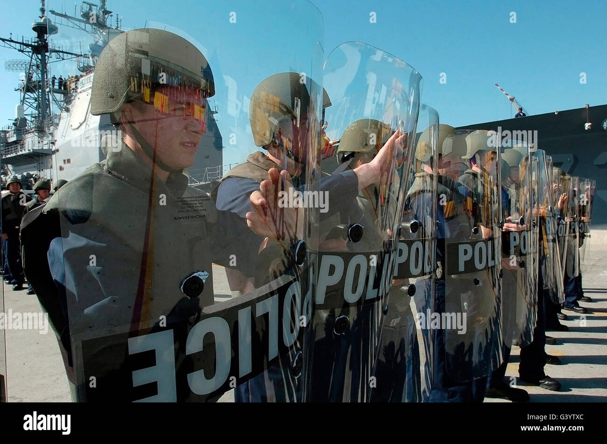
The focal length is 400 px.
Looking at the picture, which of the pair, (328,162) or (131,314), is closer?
(131,314)

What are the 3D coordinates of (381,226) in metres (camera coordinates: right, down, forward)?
(0.31, 0.02, 1.61)

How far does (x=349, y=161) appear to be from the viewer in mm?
1801

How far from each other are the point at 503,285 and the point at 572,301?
16.6ft

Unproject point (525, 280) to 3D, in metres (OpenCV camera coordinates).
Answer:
(1.79, 0.47, 3.25)

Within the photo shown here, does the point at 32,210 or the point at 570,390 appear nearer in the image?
the point at 32,210

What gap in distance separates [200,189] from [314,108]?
1.51 feet

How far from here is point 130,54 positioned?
2.59ft

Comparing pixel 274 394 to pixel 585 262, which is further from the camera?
pixel 585 262

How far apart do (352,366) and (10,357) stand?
12.9ft

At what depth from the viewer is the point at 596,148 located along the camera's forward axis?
14.8 metres

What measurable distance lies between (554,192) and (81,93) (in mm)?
5641

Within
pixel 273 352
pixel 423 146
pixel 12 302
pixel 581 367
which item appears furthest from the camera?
pixel 12 302

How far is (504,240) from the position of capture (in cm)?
305

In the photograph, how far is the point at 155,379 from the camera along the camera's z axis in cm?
82

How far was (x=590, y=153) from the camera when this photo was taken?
1498 cm

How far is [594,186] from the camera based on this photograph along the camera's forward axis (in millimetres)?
8258

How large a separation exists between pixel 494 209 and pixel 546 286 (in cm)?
201

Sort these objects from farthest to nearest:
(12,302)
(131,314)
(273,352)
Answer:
(12,302) → (273,352) → (131,314)

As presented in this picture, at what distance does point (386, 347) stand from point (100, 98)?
1.75 m

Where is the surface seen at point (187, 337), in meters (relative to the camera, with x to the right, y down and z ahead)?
(-0.25, 0.24, 0.85)

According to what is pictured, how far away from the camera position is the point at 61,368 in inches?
143

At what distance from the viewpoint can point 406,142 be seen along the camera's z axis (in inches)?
65.6
